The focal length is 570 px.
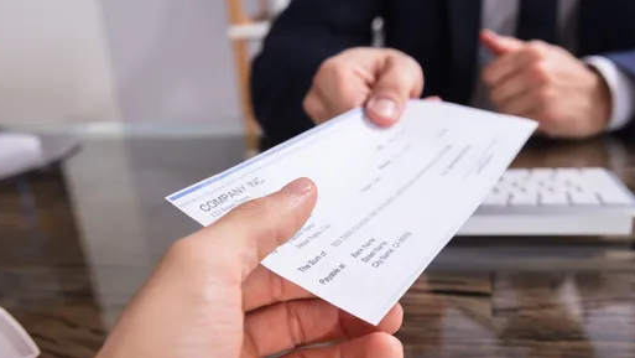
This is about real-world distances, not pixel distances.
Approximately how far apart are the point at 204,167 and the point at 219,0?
3.42 feet

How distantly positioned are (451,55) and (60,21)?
3.20 feet

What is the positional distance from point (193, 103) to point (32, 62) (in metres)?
0.56

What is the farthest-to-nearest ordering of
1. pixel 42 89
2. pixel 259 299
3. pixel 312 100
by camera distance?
pixel 42 89, pixel 312 100, pixel 259 299

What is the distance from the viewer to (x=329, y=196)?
34 centimetres

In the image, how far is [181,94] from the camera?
5.72 feet

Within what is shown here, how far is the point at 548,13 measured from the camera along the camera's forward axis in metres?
0.82

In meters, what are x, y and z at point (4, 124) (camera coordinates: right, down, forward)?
(-0.60, -0.10, 1.11)

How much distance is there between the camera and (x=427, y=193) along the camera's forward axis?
36cm

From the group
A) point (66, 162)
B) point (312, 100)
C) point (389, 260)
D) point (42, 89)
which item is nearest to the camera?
point (389, 260)

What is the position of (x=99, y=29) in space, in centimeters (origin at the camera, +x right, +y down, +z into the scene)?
(-59, -41, 157)

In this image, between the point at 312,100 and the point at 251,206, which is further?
the point at 312,100

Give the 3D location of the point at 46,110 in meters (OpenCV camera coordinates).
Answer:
(-0.61, -0.15, 1.31)

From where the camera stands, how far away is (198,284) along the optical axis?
0.27 metres

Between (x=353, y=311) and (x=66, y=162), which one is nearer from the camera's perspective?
(x=353, y=311)

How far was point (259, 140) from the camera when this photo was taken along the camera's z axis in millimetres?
838

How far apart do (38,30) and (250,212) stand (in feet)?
3.89

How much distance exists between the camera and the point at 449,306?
386mm

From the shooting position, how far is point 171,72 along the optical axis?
5.60 ft

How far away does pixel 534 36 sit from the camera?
845 millimetres

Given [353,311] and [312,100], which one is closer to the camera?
[353,311]

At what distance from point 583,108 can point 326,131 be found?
46 cm

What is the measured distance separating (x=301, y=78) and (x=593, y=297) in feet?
1.59
